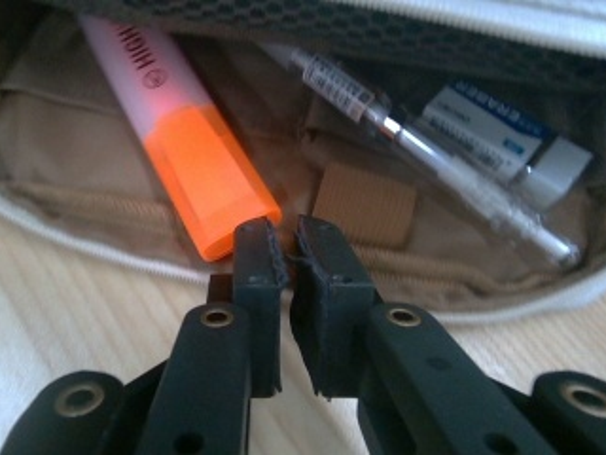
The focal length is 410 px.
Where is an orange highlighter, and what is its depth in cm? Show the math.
Location: (197, 162)
Edges: (141, 143), (215, 104)
Size in pixels = √((215 − 141)² + (143 − 104)²) = 84 px
Physical size ≈ 2.5 cm
Depth = focal length × physical size ÷ size in pixels = 410 × 2.5 ÷ 84 = 12.2 cm
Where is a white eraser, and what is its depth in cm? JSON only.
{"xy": [500, 137], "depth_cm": 11.3}
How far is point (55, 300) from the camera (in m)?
0.121
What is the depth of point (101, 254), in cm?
12.1
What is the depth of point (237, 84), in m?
0.138
